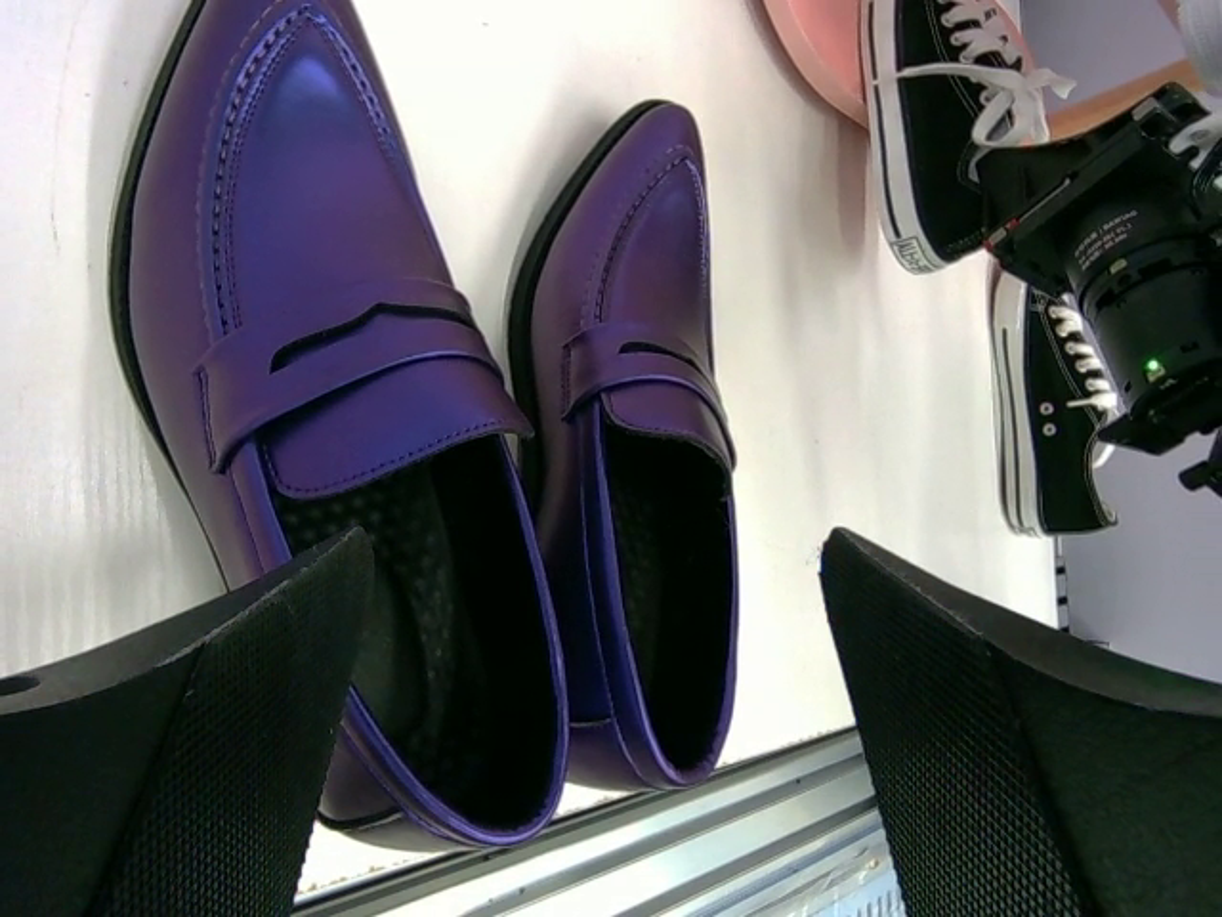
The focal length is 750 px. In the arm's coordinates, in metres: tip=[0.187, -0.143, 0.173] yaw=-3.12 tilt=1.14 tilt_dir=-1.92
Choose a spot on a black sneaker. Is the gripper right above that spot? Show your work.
Black sneaker: pixel (951, 86)
Going straight down, the gripper lands at: (324, 558)
Error right in the picture ~ 0.332 m
Error up in the picture ~ 0.285 m
Picture right, in the arm's axes = (cos(yaw), sin(yaw)) = (cos(-3.12), sin(-3.12)) = (-1.000, -0.022)
Picture up, in the arm's axes = (-sin(yaw), cos(yaw)) = (0.022, -1.000)
Move = error right * picture right + error up * picture up = 0.332 * (-1.000, -0.022) + 0.285 * (0.022, -1.000) = (-0.326, -0.292) m
Goal = tip + move = (0.187, -0.143) + (-0.326, -0.292) = (-0.139, -0.435) m
Length of the move = sqrt((-0.326)**2 + (-0.292)**2) = 0.438 m
Lined up (within 0.02 m)? 0.438 >= 0.02, so no
